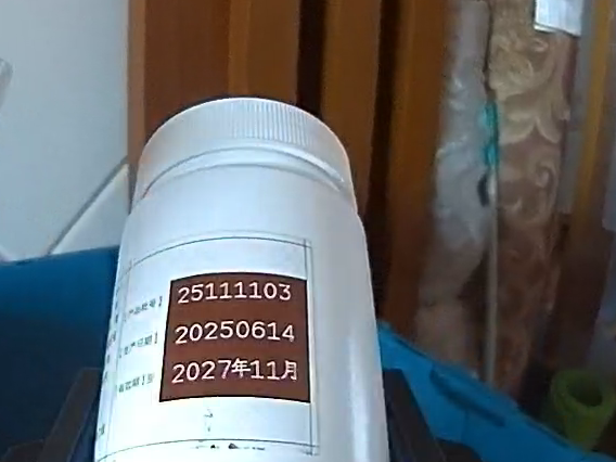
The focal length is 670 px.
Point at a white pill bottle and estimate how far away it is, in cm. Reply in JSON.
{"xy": [240, 461], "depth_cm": 8.3}
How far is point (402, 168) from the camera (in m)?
1.024
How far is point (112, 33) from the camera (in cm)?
87.3
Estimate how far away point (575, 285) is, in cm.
133.7
